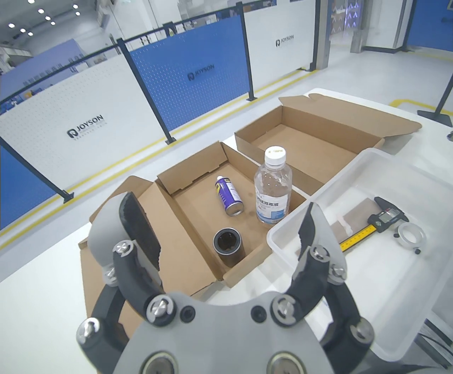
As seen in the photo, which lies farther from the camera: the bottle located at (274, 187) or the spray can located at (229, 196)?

the spray can

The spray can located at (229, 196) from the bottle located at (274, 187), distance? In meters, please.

approx. 0.13m

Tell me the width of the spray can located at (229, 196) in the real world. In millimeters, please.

approx. 41mm

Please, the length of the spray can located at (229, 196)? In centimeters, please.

approx. 10cm

